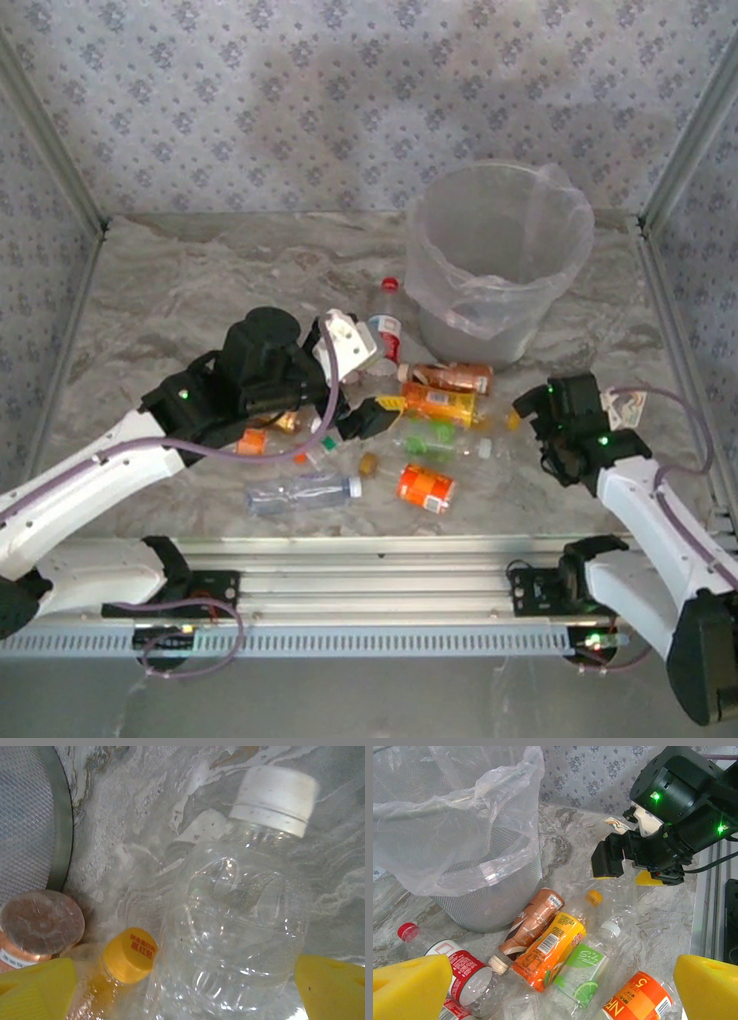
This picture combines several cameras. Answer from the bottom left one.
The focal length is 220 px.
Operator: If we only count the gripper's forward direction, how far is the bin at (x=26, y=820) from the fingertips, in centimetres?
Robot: 9.3 centimetres
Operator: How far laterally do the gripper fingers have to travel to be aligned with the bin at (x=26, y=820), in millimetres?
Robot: 113 millimetres to the left
